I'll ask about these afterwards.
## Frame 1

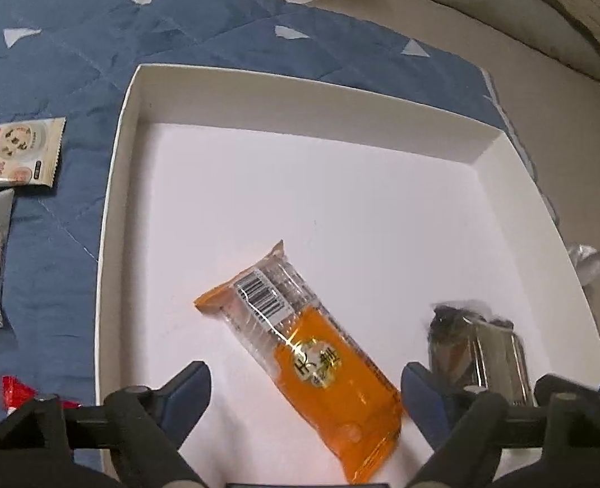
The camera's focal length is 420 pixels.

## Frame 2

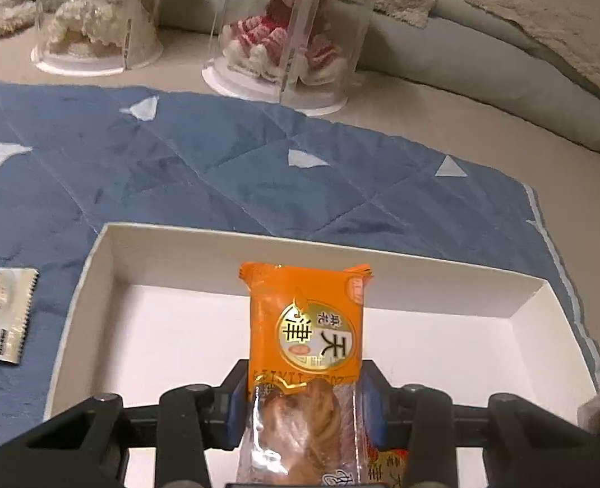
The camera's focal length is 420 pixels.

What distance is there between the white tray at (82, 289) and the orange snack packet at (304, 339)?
around 12.5 centimetres

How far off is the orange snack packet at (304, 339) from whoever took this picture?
around 13.3 centimetres

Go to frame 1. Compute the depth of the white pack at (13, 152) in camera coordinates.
around 22.9 centimetres

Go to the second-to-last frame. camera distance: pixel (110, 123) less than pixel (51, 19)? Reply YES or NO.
YES

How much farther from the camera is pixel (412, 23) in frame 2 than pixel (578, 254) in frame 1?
28.8 centimetres

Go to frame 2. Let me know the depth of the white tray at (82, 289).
around 19.0 centimetres

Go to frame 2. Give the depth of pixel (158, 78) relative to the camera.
around 49.6 centimetres

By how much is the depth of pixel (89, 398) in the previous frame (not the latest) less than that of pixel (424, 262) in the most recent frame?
9.1 centimetres

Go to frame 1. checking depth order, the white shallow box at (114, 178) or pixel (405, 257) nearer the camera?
the white shallow box at (114, 178)

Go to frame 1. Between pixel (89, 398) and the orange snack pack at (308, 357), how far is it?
around 11.3 centimetres

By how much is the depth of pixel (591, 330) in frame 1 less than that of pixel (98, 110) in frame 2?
11.0 centimetres

